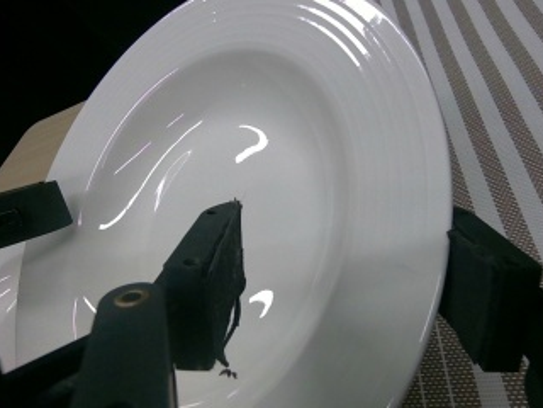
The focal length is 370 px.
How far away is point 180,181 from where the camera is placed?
19.1 cm

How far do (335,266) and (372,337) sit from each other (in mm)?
21

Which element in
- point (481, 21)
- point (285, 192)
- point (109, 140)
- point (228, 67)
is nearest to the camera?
point (285, 192)

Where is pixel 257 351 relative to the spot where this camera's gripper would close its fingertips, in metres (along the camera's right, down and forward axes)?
(-0.022, 0.039, 0.003)

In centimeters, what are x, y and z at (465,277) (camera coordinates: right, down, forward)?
(4.0, 1.5, 7.3)

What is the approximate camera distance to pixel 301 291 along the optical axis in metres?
0.118

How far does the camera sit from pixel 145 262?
0.185 m

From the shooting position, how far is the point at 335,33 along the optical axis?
110 mm

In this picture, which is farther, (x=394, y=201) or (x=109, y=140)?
(x=109, y=140)

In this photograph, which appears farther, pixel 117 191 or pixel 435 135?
pixel 117 191

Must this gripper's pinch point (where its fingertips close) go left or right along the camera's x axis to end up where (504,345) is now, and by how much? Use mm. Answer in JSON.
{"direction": "right", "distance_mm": 28}

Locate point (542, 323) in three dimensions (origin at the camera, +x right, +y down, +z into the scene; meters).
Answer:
(0.050, 0.022, 0.064)

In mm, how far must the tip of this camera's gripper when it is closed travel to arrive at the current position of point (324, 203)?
15

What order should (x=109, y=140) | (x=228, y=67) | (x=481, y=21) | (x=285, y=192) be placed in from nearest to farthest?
(x=285, y=192) → (x=228, y=67) → (x=109, y=140) → (x=481, y=21)

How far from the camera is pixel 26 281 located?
7.46 inches

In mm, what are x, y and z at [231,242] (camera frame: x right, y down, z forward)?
(-9, 9, 86)

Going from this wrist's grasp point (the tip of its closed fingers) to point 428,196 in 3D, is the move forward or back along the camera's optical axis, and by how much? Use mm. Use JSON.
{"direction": "back", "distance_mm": 30}

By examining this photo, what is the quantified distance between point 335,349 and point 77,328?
14.0 cm

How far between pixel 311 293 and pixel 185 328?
46 mm

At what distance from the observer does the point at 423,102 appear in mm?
85

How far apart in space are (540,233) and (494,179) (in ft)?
0.139

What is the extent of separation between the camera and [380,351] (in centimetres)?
7.6

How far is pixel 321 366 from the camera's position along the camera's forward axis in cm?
8.4

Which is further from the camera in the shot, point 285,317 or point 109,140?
point 109,140

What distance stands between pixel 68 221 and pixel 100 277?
0.031 metres

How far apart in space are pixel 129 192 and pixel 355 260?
14.6 centimetres

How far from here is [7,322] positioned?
14.30 inches
